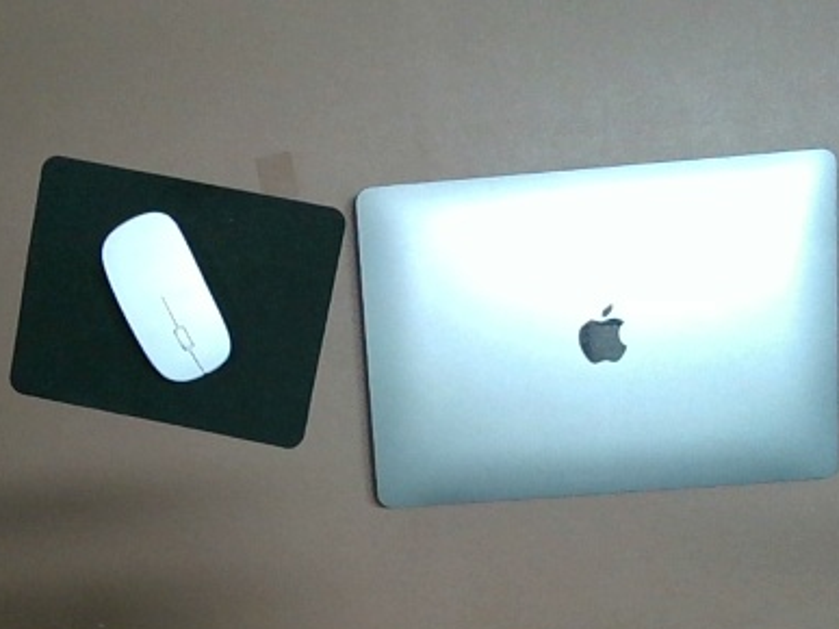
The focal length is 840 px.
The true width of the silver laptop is 20.8cm.
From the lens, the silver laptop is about 54.3cm away.
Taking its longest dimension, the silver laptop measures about 29.9cm.
